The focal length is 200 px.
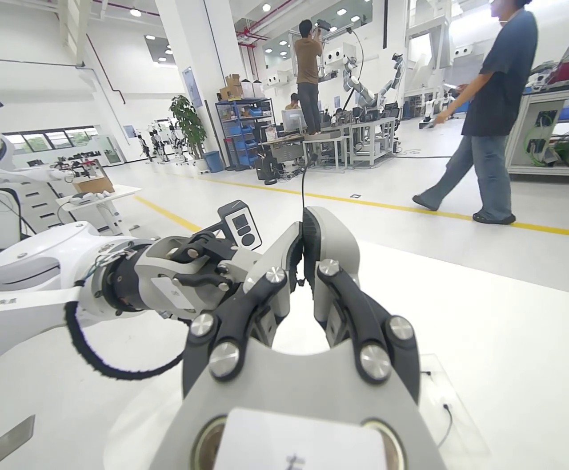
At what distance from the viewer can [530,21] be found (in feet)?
3.794

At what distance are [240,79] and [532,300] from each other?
531.8 cm

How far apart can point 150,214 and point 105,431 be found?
3381 millimetres

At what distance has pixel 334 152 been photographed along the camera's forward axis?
13.376 feet

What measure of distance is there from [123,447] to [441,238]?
1.974 meters

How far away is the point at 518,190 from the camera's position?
7.143 ft

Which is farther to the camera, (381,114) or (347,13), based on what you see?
(347,13)

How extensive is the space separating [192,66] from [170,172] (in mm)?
2803

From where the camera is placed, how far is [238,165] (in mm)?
4954

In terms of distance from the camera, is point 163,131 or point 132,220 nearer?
point 132,220

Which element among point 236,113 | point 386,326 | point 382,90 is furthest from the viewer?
point 236,113

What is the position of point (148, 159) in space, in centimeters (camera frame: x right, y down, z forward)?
(-475.9, -187.3, 614.6)

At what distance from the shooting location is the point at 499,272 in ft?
4.138

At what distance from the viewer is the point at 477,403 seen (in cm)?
25.0

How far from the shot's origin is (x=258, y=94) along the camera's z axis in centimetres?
455.0

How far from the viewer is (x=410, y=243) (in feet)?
5.420

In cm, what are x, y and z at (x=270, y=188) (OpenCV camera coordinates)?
(-54.5, -55.5, 352.2)
